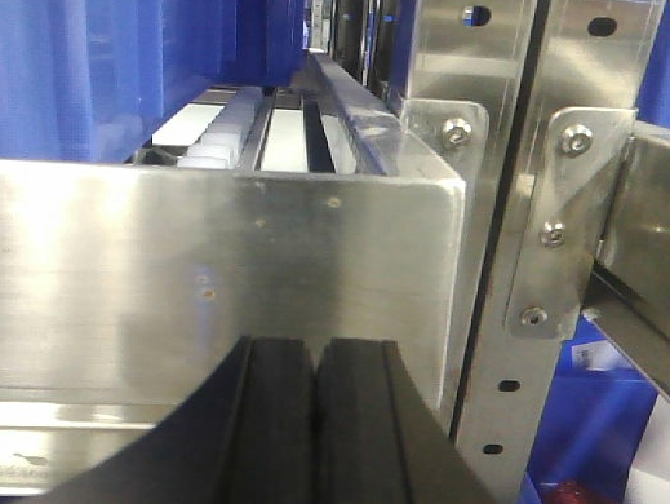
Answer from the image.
Prompt: what is distance of the spot at 265,313 to the camera
Measure in cm.
Response: Somewhere near 17.5 cm.

Prompt: How far does the camera sit from the spot at 526,349 (cm)?
Response: Depth: 35.1 cm.

Prompt: quick q: the spot at 221,160 farther from cam than the spot at 145,204?
Response: Yep

Prompt: Give the 3D distance separating the spot at 526,349 and the spot at 221,160. Measure in cm.
Response: About 19.2 cm, straight-line.

Prompt: what depth is the spot at 513,211 at
Measure in cm.
Response: 28.5 cm.

Prompt: From where this photo was taken, how far away is the spot at 119,107 (cm)?
Response: Estimated at 25.5 cm.

